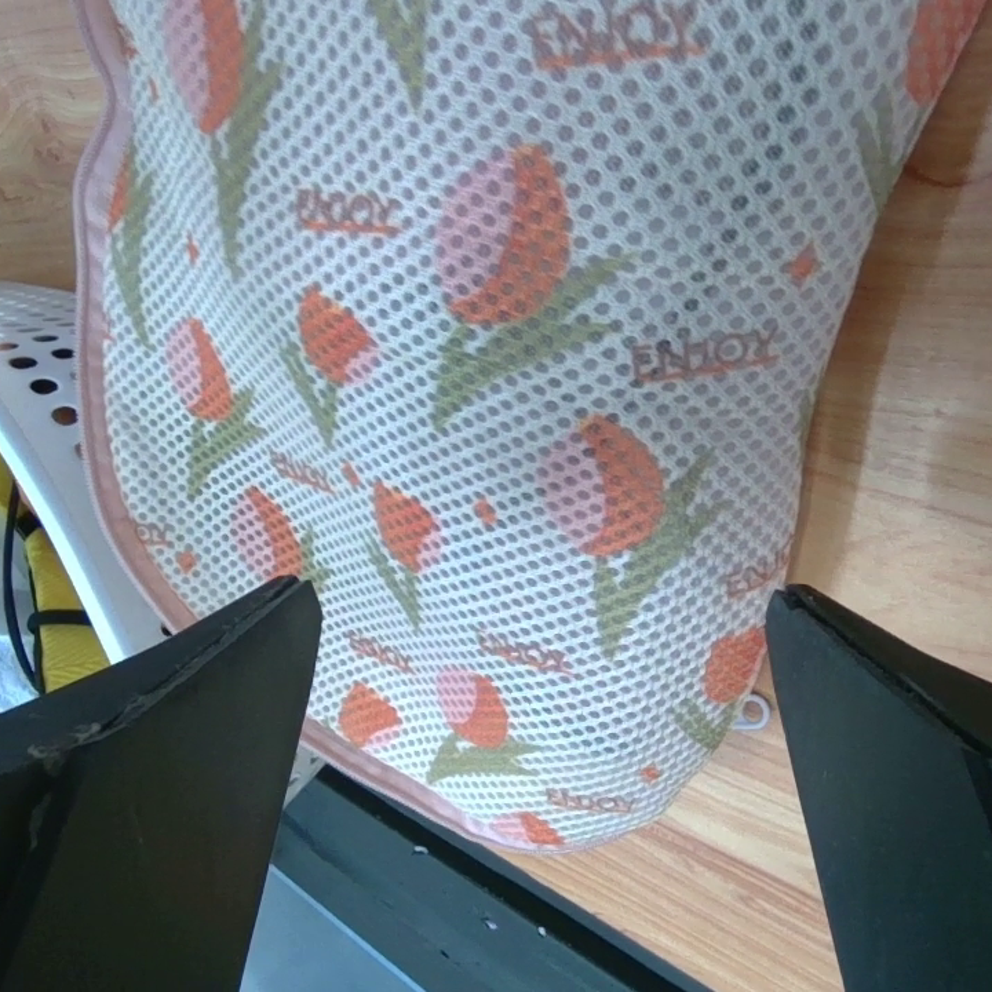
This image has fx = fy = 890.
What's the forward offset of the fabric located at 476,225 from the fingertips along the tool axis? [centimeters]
3.5 centimetres
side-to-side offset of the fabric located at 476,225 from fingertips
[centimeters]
0.9 centimetres left
